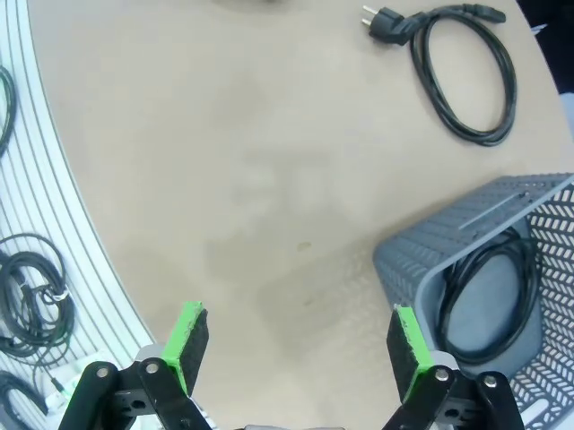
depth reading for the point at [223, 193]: 30.2 centimeters
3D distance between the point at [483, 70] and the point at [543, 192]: 17.9 centimeters
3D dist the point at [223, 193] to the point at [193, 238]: 5.3 centimeters
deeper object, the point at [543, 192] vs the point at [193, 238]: the point at [193, 238]
